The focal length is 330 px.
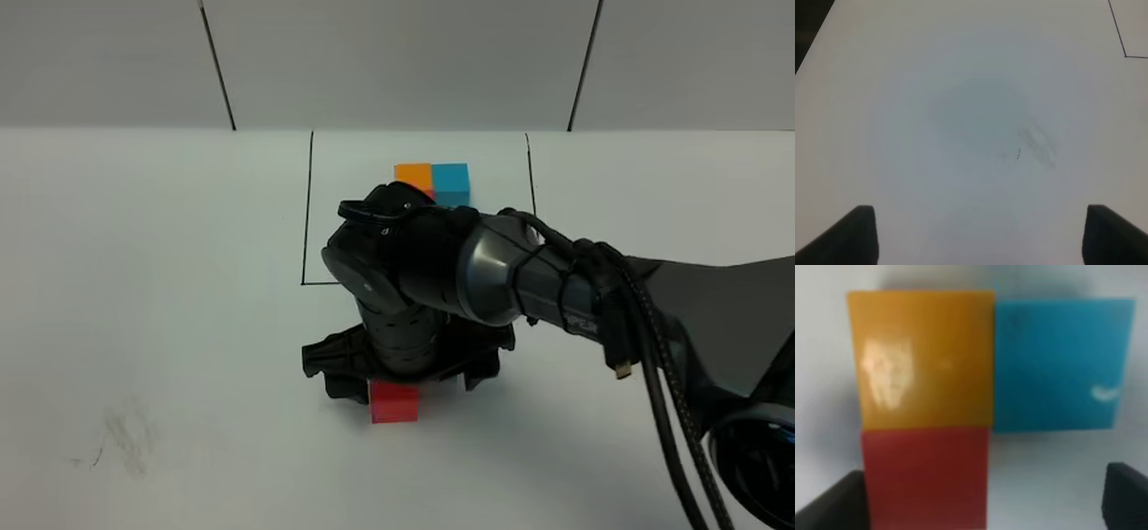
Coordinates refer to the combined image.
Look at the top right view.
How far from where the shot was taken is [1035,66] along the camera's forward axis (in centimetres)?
47.7

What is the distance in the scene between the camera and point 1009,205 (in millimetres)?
360

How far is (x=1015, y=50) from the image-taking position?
495mm

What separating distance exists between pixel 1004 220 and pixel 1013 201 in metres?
0.024

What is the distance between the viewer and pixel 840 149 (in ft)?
1.321

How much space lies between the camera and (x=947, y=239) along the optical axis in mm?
341

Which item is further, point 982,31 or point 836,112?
point 982,31

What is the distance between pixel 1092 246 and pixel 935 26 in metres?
0.473

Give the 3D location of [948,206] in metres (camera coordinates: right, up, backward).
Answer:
(-0.024, -0.082, -0.360)

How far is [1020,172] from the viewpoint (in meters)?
0.382

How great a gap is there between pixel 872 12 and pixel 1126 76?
0.400 m

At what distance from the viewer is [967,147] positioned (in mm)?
402

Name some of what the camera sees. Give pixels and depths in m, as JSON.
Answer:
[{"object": "black rectangle", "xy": [1125, 55], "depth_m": 0.486}]

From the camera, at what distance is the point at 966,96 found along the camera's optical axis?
44.7cm

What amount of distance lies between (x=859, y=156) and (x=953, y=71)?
17.3 cm

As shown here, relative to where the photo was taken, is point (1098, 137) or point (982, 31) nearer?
point (1098, 137)

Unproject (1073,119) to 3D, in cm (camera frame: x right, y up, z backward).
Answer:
(12.9, 1.5, -42.3)

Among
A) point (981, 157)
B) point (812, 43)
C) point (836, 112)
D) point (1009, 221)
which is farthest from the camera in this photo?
point (812, 43)
